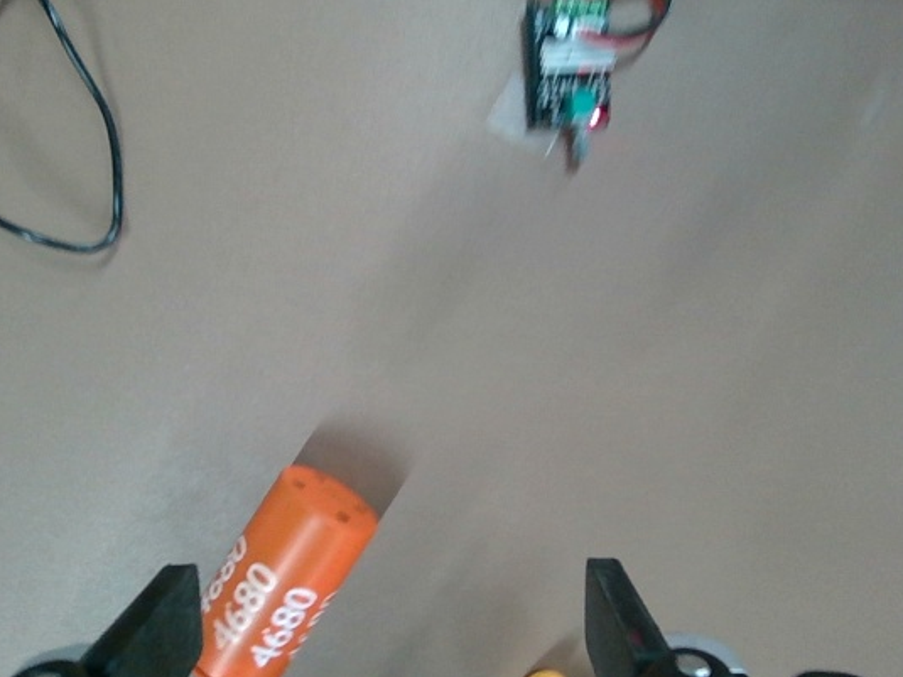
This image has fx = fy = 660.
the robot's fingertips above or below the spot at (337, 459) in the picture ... below
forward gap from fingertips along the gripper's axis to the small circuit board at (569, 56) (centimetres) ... 11.4
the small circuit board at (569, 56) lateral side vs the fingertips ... right
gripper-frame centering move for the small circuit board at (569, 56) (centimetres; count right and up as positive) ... (6.4, 16.4)
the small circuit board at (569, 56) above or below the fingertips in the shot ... above
